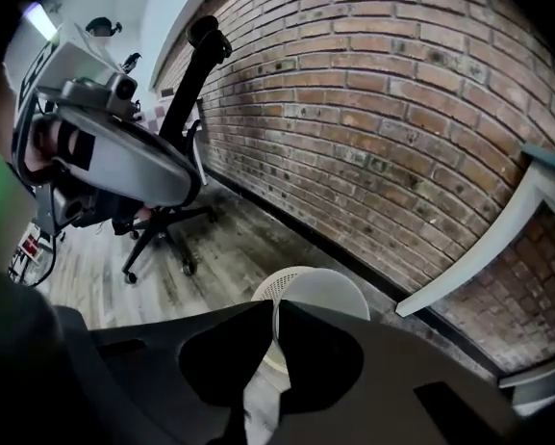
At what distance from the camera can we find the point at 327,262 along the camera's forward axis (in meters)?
0.695

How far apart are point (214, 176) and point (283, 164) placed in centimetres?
93.2

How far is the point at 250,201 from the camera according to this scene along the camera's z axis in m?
1.066

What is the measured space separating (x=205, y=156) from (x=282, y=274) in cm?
144.8

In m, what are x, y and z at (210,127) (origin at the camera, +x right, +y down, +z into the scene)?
(-0.528, -0.753, 0.982)

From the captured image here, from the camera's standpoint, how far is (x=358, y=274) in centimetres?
62.6

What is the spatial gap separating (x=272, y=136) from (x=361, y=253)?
0.667 meters

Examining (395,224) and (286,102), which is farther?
(286,102)

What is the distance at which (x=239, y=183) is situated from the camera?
1075 mm

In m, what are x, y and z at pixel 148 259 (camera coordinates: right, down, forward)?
(-0.796, 0.216, 0.702)

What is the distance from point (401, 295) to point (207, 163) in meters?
1.818

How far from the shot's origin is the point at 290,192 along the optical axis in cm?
73.2

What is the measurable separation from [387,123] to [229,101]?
0.813 m

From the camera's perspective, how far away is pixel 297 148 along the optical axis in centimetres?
56.6

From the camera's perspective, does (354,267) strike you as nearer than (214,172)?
Yes

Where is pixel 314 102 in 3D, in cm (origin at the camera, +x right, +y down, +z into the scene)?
(12.3, -41.3, 41.5)

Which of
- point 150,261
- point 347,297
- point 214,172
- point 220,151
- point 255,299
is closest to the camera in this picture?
point 347,297

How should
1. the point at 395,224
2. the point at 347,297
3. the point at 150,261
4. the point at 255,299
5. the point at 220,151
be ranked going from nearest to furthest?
1. the point at 347,297
2. the point at 255,299
3. the point at 395,224
4. the point at 150,261
5. the point at 220,151

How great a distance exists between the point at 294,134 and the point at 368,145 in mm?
292

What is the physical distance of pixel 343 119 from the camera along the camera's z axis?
38.3 cm

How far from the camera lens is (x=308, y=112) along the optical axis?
44.9 cm

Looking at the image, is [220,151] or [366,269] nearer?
[366,269]

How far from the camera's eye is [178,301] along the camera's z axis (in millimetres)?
550
